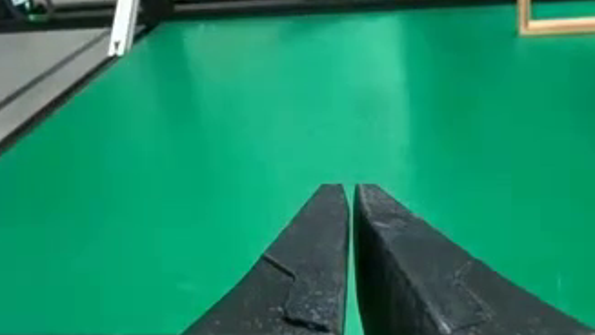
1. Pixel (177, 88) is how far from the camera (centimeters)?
The depth is 59.9 centimeters.
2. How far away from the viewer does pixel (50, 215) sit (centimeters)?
About 42.3 centimeters.
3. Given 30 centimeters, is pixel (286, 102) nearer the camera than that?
no
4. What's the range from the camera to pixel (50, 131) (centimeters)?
Somewhere near 54.4 centimeters.
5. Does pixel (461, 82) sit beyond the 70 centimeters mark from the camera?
no
